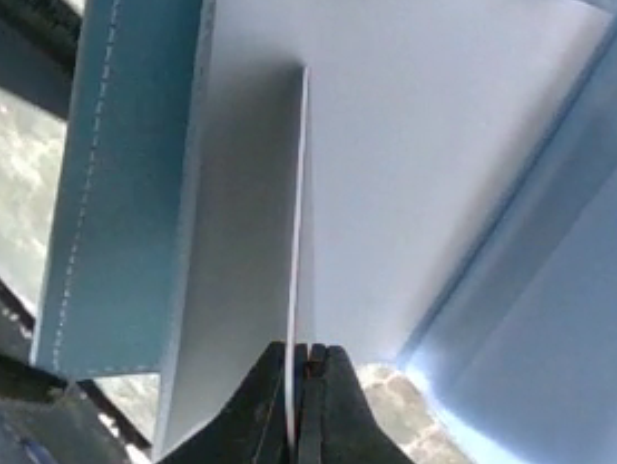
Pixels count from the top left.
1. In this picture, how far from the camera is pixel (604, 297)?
154 mm
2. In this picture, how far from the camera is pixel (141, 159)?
139 mm
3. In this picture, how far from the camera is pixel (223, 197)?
145 mm
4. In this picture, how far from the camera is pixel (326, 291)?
169 mm
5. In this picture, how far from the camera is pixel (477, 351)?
178 mm
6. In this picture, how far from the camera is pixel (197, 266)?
151 mm
